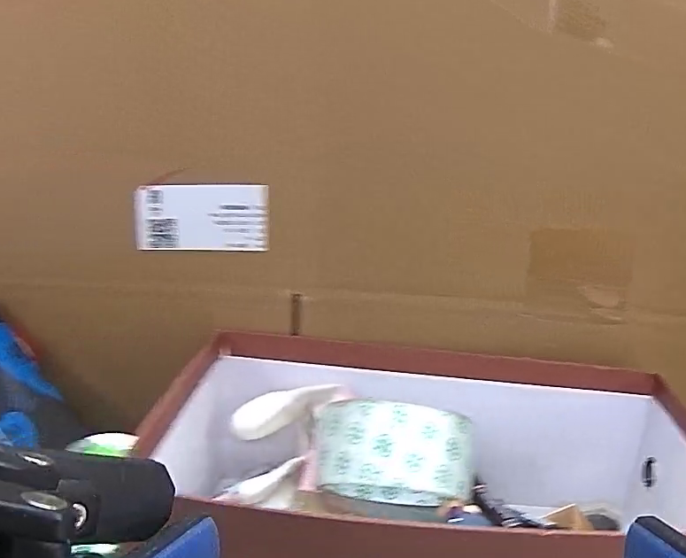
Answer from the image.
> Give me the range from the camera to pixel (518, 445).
16.2 in
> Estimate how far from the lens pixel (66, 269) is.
15.9 in
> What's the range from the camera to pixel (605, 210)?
15.1 in
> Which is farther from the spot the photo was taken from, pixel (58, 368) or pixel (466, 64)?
pixel (58, 368)
